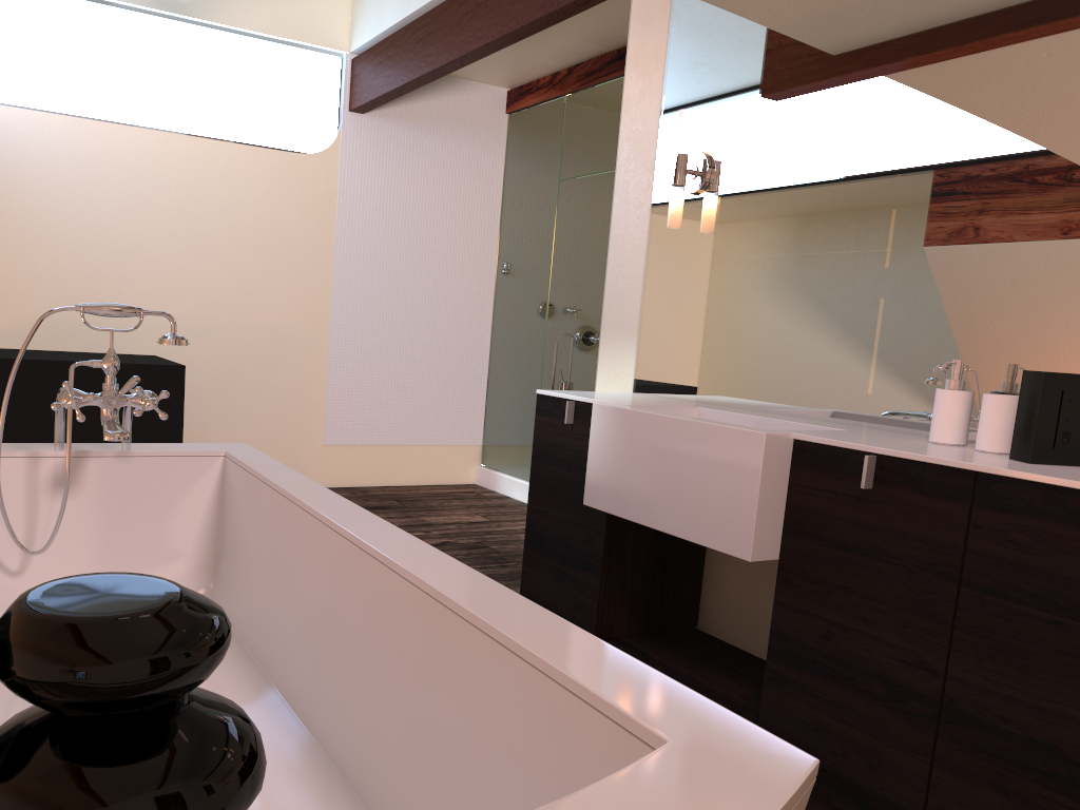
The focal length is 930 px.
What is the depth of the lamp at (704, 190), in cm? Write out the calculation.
Edges: (712, 156), (701, 232)
True span: about 22.1 cm
Span in the image = sqrt((712 - 701)^2 + (232 - 156)^2) = 77 px
Distance = focal length * true span / span in the image = 930 * 22.1 / 77 = 266.9 cm
